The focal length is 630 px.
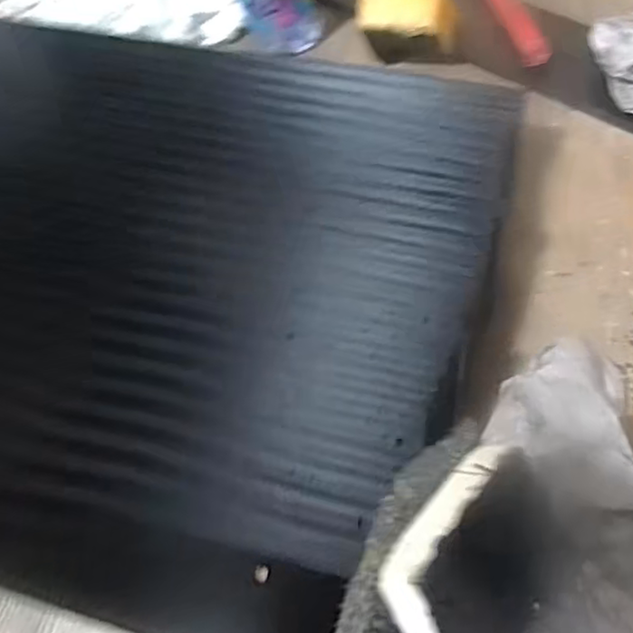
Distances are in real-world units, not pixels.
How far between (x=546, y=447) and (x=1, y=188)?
414mm

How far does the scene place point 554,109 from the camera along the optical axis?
52.6cm

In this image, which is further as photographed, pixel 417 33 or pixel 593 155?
pixel 417 33

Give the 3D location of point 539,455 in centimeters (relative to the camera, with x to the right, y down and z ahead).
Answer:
(13.9, 8.3, 37.5)

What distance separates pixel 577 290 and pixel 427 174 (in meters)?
0.148

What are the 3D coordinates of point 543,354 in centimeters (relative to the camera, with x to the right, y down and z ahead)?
(16.8, 2.7, 43.6)

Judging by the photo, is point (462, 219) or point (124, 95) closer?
point (462, 219)

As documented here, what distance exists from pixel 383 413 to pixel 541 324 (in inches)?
5.96

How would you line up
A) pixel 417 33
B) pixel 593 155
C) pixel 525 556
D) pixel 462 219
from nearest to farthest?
pixel 525 556 → pixel 462 219 → pixel 593 155 → pixel 417 33

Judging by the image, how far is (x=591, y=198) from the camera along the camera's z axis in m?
0.488

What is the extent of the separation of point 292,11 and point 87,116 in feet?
0.707

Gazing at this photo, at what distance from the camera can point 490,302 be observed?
1.483 ft

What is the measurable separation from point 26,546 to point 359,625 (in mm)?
292

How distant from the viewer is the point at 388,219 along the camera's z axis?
43.5cm

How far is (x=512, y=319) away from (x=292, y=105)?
26.8 centimetres

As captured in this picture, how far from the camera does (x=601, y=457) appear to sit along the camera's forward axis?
1.206 ft

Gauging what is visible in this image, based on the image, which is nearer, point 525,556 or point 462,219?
point 525,556

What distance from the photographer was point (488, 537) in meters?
0.236

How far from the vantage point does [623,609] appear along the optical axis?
0.336 meters

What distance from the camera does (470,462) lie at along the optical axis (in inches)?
9.86

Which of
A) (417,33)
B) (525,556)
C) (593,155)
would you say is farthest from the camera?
(417,33)

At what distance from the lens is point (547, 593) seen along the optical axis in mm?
247

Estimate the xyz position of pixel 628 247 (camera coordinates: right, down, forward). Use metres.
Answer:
(0.255, -0.055, 0.463)
